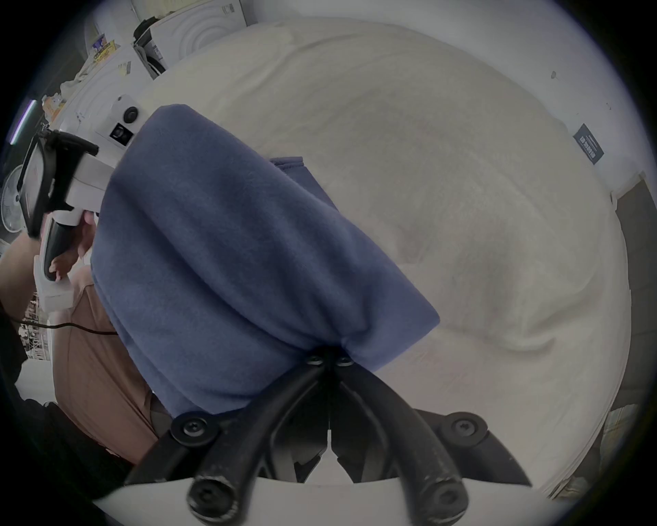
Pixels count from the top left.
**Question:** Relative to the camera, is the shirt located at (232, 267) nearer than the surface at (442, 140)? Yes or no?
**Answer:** Yes.

